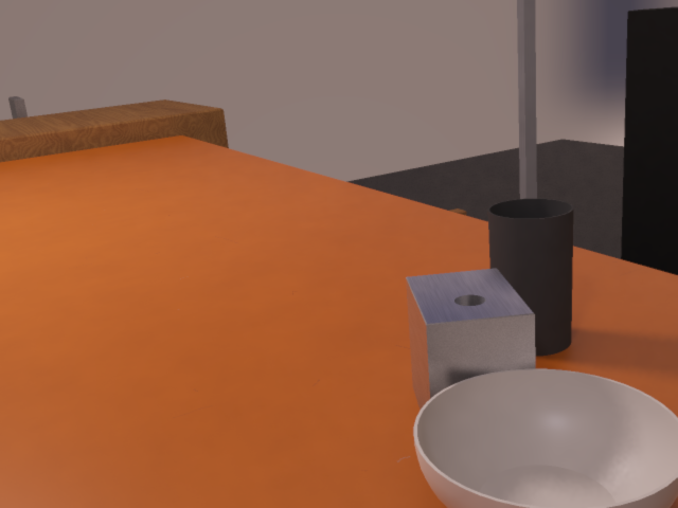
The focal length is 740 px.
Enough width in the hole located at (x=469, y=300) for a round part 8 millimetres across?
yes

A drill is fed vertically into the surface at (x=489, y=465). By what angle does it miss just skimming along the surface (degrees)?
55 degrees

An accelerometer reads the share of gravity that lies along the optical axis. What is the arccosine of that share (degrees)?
73 degrees

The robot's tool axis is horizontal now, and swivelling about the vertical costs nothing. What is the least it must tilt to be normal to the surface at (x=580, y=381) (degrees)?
4 degrees

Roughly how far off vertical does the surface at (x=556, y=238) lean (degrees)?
1 degree

